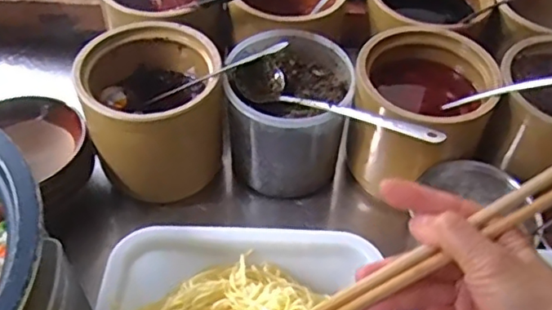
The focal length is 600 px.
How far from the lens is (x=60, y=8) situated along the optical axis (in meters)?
0.942

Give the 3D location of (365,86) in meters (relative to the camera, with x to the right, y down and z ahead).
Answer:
(0.099, -0.077, 0.663)

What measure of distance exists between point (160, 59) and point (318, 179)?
249 millimetres

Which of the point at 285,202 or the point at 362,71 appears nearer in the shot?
the point at 362,71

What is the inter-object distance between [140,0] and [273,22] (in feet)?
0.710

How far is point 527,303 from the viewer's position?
11.69 inches

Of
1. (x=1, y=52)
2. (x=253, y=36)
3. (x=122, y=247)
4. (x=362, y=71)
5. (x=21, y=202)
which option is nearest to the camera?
(x=21, y=202)

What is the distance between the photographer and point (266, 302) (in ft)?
1.815

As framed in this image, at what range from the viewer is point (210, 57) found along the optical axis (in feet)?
2.286

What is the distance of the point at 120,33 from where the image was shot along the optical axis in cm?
70.0

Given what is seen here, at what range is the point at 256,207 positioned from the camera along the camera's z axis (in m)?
0.784

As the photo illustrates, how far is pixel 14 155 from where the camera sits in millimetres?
488

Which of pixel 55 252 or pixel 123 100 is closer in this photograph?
pixel 55 252

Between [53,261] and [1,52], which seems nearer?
[53,261]

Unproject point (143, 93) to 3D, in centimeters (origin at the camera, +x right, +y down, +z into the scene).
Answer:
(-16.9, -7.8, 76.3)

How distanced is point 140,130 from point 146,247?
12.8 cm

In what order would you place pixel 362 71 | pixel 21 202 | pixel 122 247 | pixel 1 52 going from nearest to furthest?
pixel 21 202 → pixel 122 247 → pixel 362 71 → pixel 1 52

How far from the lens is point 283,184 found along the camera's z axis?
0.726 metres

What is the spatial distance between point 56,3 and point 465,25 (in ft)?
2.015

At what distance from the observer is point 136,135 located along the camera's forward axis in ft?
2.061

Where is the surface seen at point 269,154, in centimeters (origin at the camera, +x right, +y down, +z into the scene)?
(-0.8, 0.0, 69.7)

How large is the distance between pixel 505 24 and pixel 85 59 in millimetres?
523

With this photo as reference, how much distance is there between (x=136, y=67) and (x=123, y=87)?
0.101 ft
